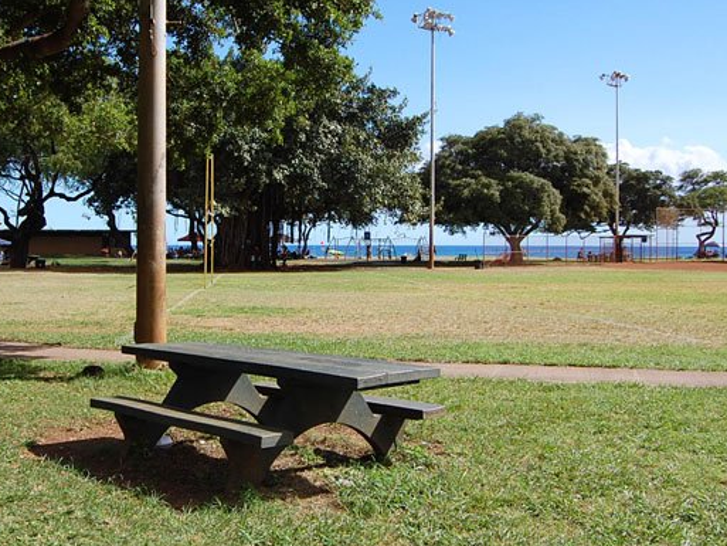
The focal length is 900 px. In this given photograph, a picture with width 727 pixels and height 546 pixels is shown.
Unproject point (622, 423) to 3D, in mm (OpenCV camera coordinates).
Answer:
(1908, 1107, 6770)

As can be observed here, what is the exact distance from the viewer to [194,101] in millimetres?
12242

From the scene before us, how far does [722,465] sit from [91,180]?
2067 inches

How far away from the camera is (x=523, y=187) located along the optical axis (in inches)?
2413

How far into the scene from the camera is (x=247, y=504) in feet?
15.4

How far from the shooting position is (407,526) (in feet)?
14.6

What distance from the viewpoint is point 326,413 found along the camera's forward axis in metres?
5.18

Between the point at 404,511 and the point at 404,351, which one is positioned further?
the point at 404,351

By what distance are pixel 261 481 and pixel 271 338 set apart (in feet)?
26.7

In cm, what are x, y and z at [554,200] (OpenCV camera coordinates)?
(1303, -495, 6211)

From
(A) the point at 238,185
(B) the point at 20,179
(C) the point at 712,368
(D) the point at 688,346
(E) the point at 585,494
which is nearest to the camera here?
(E) the point at 585,494

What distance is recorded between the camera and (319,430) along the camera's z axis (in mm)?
6536

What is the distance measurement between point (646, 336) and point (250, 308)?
8453mm

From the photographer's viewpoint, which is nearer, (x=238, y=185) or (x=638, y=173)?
(x=238, y=185)

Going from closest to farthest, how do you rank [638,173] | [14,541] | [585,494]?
[14,541], [585,494], [638,173]

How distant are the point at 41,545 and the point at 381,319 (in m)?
12.9

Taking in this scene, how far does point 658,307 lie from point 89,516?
1861 centimetres

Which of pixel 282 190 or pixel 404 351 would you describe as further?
pixel 282 190

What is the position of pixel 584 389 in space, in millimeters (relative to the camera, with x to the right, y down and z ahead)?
(2025, 1066, 8405)

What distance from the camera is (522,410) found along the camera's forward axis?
7223 mm

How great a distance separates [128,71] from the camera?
12.1 meters

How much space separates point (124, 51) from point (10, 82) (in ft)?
6.85

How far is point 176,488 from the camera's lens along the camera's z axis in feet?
16.8
